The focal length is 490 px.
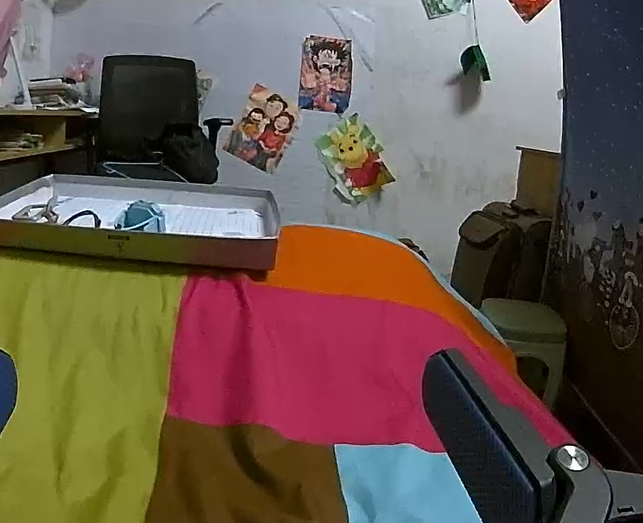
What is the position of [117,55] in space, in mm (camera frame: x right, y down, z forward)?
(-982, -1021, 2086)

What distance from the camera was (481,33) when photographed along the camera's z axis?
2.252 metres

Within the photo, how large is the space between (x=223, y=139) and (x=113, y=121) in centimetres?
57.2

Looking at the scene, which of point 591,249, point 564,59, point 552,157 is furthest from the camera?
point 552,157

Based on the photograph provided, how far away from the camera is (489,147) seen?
2.419 metres

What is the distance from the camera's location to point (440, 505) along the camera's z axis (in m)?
0.309

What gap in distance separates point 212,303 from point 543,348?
0.952 metres

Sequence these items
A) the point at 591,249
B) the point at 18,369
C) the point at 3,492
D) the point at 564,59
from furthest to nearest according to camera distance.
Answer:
1. the point at 564,59
2. the point at 591,249
3. the point at 18,369
4. the point at 3,492

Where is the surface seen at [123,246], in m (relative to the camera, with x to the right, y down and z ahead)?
(-0.201, -0.013, 0.463)

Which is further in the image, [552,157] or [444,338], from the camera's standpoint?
[552,157]

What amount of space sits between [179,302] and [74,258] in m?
0.133

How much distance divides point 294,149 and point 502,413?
2305mm

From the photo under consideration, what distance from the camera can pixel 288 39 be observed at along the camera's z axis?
7.116 feet

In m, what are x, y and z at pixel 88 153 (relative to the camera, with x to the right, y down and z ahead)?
(-0.965, -0.448, 1.818)

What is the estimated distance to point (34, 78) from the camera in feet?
6.307

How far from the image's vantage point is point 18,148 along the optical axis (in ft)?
4.221

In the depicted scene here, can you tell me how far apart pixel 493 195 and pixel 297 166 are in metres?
1.068

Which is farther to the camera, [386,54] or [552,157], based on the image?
[386,54]

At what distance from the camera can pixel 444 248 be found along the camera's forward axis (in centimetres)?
253.8

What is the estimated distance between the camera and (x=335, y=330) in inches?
17.97

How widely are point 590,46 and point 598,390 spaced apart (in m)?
0.802

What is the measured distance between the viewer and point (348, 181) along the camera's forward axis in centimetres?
238.8

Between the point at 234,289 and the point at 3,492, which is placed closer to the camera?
the point at 3,492
